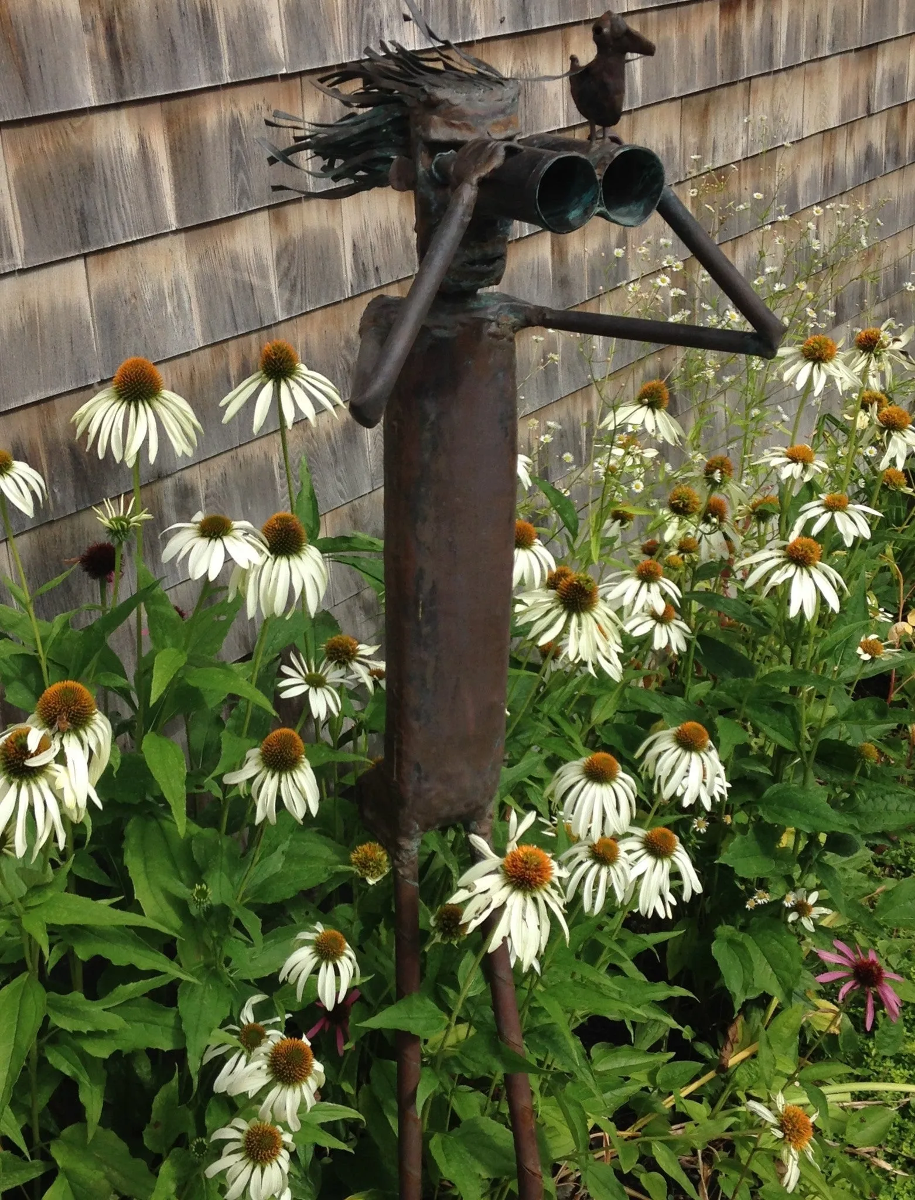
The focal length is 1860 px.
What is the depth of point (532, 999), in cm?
138.5
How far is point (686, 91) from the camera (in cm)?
217.0
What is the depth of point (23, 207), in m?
1.385
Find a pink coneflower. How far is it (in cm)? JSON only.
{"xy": [862, 978], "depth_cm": 160.5}
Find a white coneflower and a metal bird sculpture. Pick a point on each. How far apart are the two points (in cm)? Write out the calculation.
White coneflower: at (514, 894), depth ≈ 120.8 cm
Metal bird sculpture: at (605, 72), depth ≈ 112.2 cm
Gap across the image ≈ 51.3 cm
Depth gap = 120.8 − 112.2 = 8.6 cm
Distance = √(gap across the image² + depth gap²) = √(51.3² + 8.6²) = 52.0 cm
